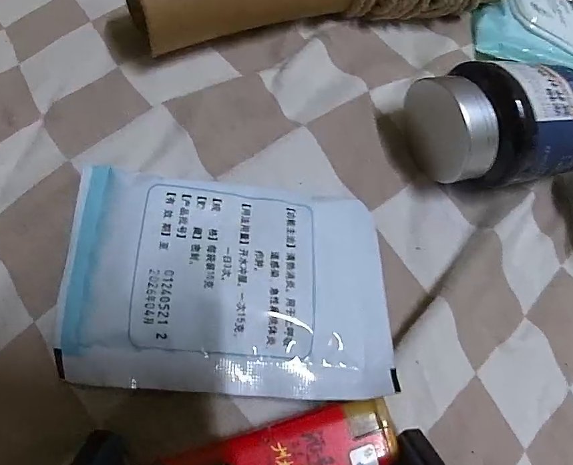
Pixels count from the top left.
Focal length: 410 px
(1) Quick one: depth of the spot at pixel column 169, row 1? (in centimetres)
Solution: 12.6
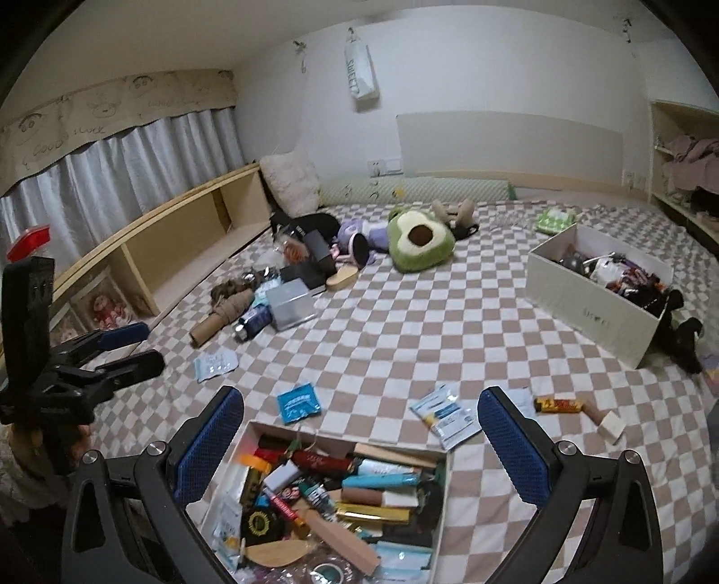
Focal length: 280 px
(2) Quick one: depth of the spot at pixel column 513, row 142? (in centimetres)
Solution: 96.2
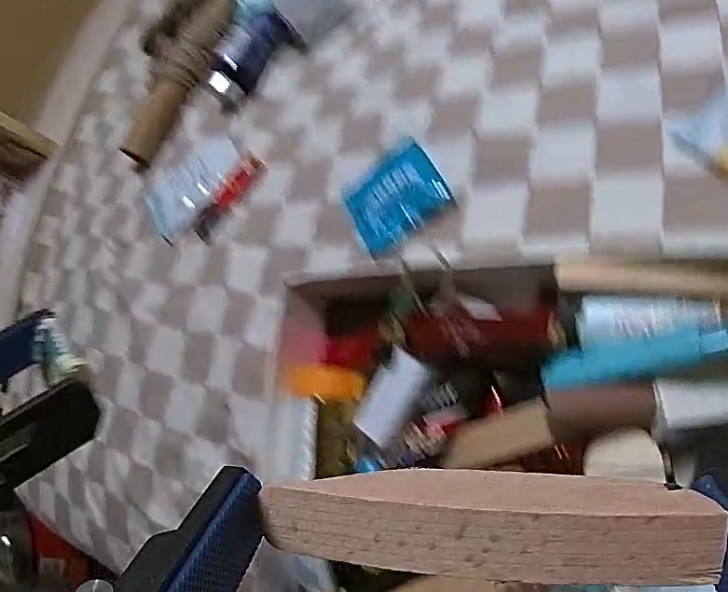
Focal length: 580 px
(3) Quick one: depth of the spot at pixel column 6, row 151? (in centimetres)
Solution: 68.8
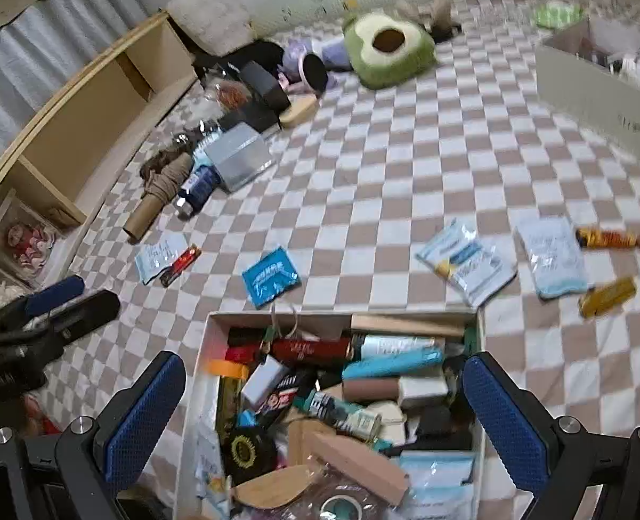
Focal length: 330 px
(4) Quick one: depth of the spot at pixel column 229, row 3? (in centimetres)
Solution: 92.0
